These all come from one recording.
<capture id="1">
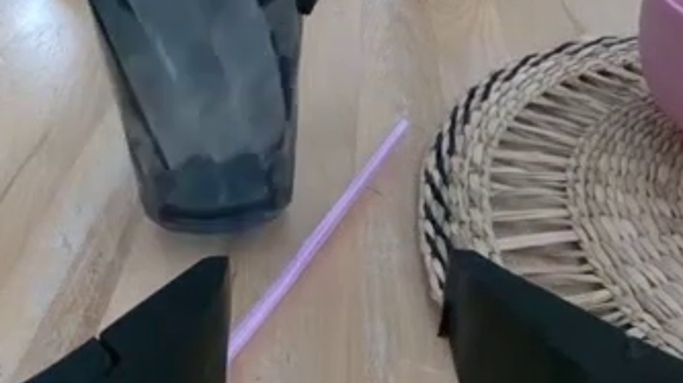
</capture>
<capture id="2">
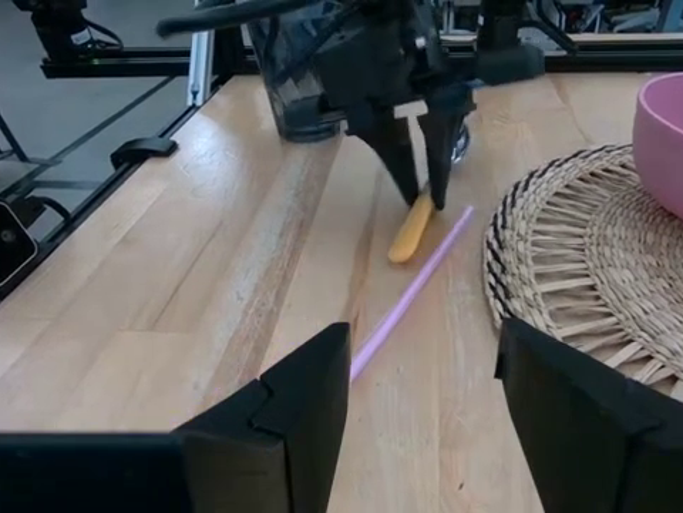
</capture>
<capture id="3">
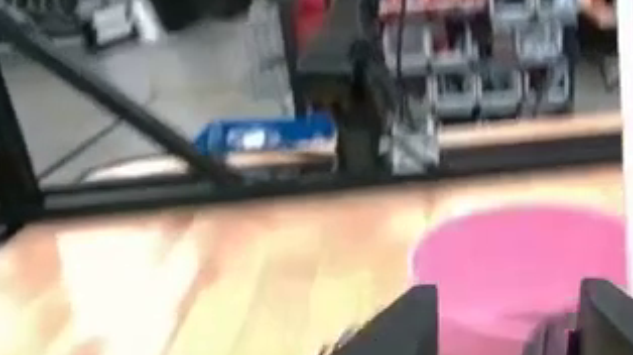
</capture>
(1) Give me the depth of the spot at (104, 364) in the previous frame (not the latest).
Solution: Depth: 26.1 centimeters.
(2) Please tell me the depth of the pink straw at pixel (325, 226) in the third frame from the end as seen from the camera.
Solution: 29.4 centimeters.
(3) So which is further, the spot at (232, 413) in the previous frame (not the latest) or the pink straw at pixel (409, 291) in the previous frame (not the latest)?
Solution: It's the pink straw at pixel (409, 291) in the previous frame (not the latest).
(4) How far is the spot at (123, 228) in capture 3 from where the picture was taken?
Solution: 70.3 centimeters, roughly.
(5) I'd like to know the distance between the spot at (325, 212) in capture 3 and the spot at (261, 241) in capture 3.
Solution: 7.4 centimeters or so.
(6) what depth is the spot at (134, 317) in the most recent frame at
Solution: 52.9 centimeters.
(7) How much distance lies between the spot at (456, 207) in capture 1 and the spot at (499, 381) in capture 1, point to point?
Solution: Just about 21.6 centimeters.
